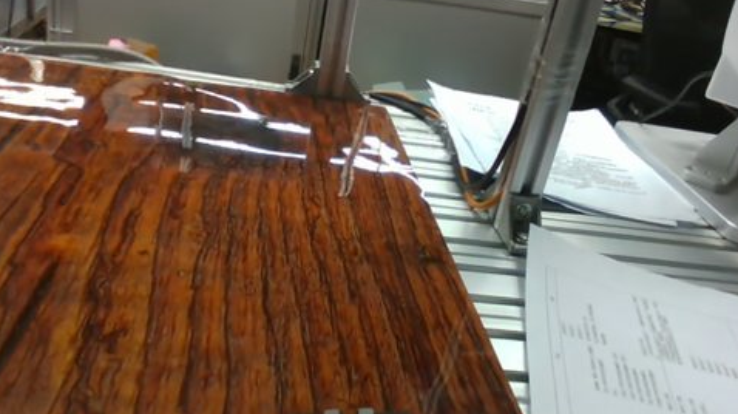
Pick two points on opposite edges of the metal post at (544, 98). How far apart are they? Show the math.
Actual span ≈ 3.1 cm
Opposite edges: (529, 94), (569, 106)
Span in pixels = sqrt((569 - 529)^2 + (106 - 94)^2) = 42 px
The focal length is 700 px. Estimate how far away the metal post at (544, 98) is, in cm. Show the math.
Distance = focal length * actual span / span in pixels = 700 * 3.1 / 42 = 51.7 cm
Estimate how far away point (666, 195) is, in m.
0.71
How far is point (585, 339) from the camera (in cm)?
45.2
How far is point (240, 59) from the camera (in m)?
2.13
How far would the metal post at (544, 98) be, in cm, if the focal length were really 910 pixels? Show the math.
Distance = focal length * actual span / span in pixels = 910 * 3.1 / 42 = 67.2 cm
